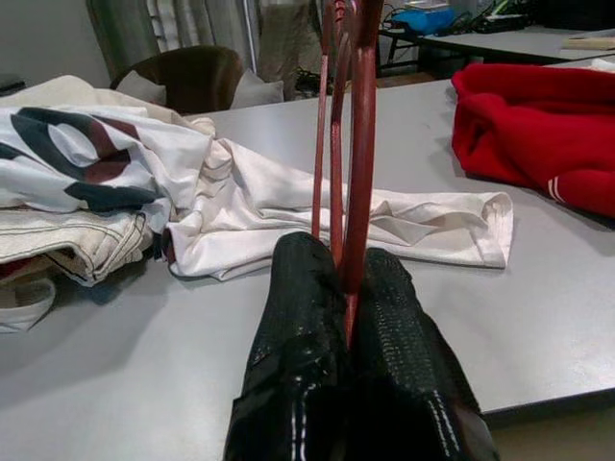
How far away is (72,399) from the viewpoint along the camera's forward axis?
198 millimetres

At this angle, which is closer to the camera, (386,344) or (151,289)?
(386,344)

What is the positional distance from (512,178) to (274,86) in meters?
1.094

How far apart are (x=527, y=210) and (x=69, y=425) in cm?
33.1

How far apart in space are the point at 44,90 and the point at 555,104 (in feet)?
1.816

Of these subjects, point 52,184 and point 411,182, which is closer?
point 52,184

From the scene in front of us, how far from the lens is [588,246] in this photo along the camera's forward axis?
0.262 metres

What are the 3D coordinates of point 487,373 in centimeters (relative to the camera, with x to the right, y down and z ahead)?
(8.6, 6.9, 18.4)

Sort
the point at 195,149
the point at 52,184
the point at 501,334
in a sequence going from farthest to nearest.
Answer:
the point at 195,149 > the point at 52,184 > the point at 501,334

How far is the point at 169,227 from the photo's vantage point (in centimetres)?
28.1

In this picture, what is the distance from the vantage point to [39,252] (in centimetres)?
22.2

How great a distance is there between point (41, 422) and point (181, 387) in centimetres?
6.6

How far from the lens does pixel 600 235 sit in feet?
0.888

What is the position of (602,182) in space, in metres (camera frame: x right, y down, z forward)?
(0.215, -0.033, 0.281)

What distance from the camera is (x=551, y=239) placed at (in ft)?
0.892

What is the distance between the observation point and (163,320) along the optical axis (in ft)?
0.786

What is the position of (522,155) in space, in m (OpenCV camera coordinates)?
(0.188, -0.063, 0.336)

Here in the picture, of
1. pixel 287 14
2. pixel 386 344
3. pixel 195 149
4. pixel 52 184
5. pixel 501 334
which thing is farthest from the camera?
pixel 287 14

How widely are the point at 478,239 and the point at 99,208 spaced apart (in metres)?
0.270

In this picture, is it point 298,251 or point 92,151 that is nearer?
point 298,251

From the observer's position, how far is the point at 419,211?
11.11 inches

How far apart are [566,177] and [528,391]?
20.3 centimetres

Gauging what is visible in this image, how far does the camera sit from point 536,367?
0.184 meters
